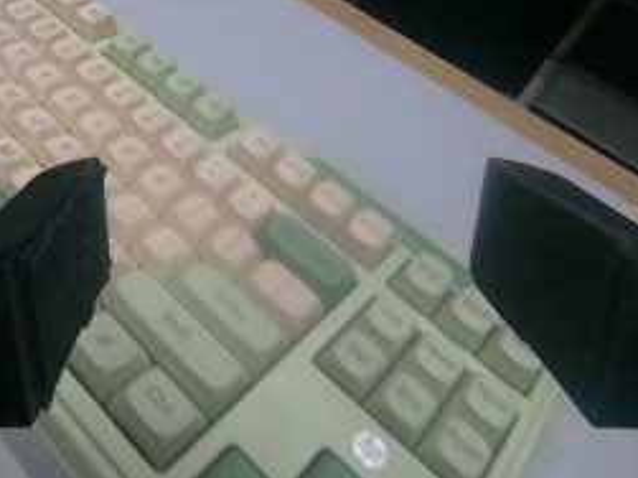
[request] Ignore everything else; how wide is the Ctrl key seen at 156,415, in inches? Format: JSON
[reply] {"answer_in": 0.8}
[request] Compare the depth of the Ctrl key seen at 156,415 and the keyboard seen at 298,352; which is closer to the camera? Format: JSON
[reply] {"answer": "Ctrl key"}
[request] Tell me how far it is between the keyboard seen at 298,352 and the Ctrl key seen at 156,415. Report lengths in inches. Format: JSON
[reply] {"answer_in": 2.0}
